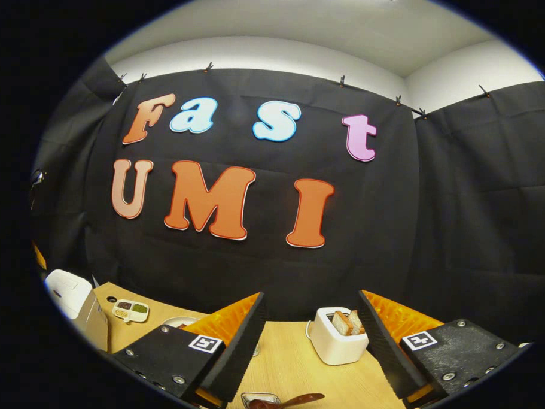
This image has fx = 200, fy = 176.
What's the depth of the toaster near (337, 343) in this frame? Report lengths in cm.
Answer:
33.3 cm
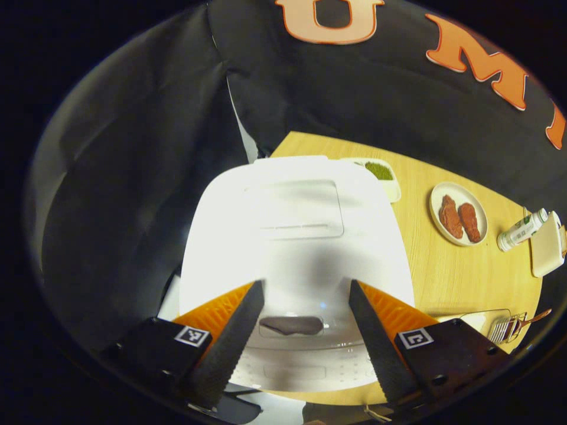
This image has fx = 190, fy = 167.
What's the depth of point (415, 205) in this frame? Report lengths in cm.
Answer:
39.1 cm
